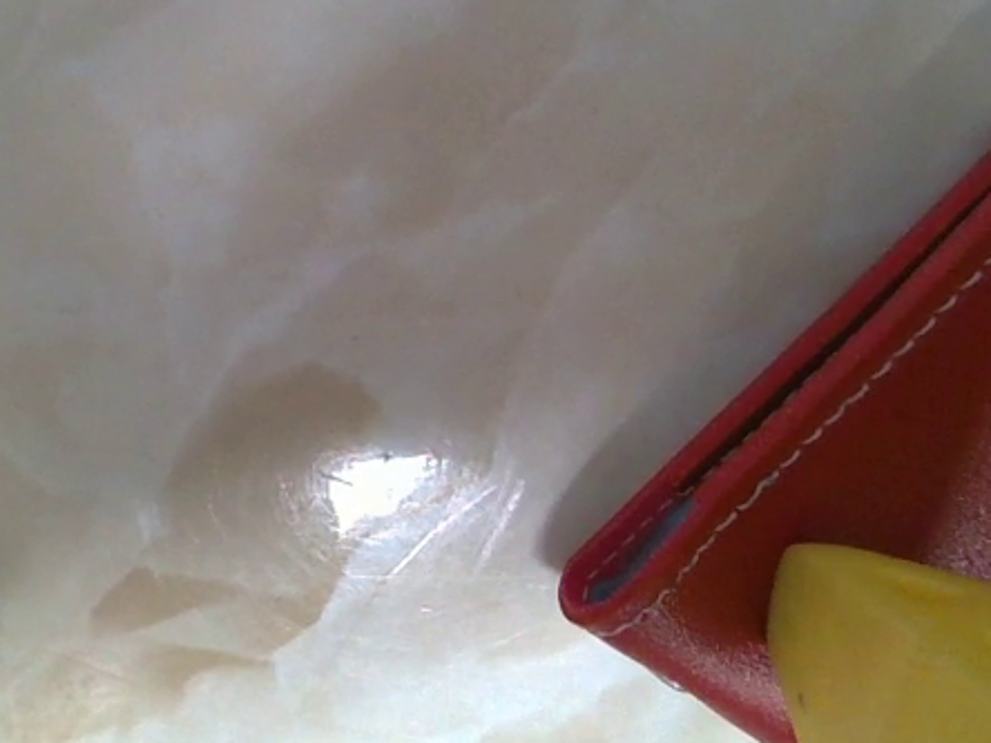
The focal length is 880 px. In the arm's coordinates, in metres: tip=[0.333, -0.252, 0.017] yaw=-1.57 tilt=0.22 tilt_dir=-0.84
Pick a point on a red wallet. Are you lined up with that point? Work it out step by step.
Red wallet: pixel (922, 431)
Where the gripper would land: (369, 554)
Gap right in the image ≈ 0.053 m
Gap up in the image ≈ 0.019 m
Image right, in the arm's axes = (cos(yaw), sin(yaw)) = (cos(-1.57), sin(-1.57)) = (0.001, -1.000)
Image up, in the arm's axes = (-sin(yaw), cos(yaw)) = (1.000, 0.001)
Move = gap right × image right + gap up × image up = 0.053 × (0.001, -1.000) + 0.019 × (1.000, 0.001) = (0.019, -0.053) m
Target = tip + move = (0.333, -0.252) + (0.019, -0.053) = (0.352, -0.305) m
Distance to move = √(0.019² + (-0.053)²) = 0.056 m
Lined up (within 0.02 m)? 0.056 ≥ 0.02, so no
